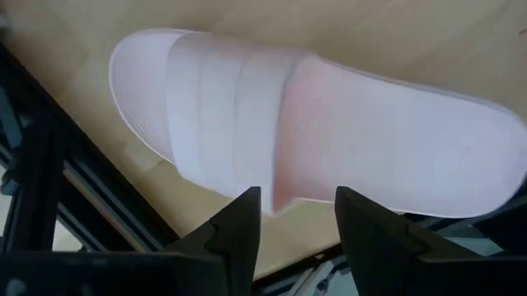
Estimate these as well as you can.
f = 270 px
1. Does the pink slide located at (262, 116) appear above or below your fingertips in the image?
above
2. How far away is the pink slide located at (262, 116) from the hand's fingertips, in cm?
roughly 4.6 cm
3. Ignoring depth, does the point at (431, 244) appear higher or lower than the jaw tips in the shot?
lower
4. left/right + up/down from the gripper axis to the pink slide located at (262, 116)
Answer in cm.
1.2 cm left, 2.6 cm up
